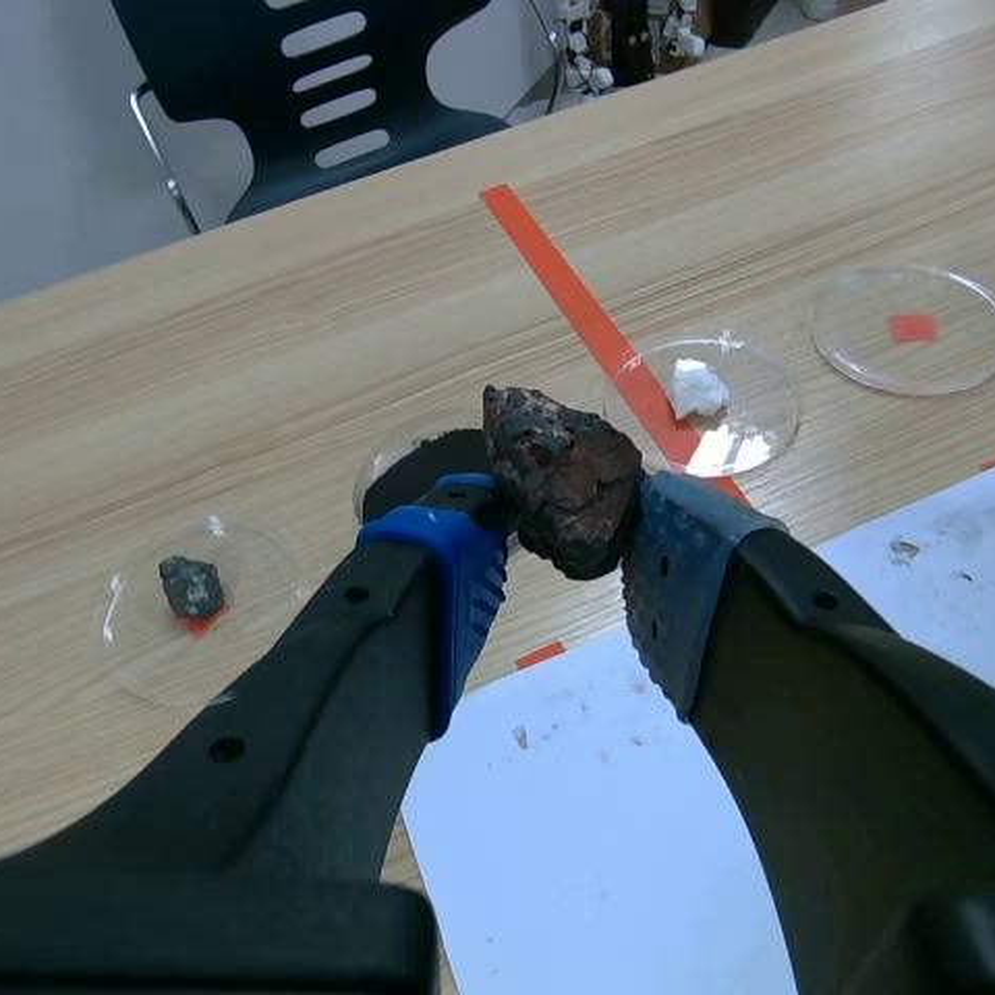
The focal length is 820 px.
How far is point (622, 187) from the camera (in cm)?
50.7
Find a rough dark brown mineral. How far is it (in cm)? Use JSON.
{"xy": [562, 477], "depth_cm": 13.4}
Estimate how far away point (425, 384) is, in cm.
42.6
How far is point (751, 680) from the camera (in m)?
0.11
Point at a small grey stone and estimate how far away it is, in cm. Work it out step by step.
Pixel: (191, 587)
Endpoints: (182, 555), (201, 619)
Size in pixels = sqrt((201 - 182)**2 + (619 - 555)**2) = 67 px
Real size ~ 2.8 cm
Distance from the camera = focal length * real size / size in pixels = 820 * 2.8 / 67 = 34.3 cm
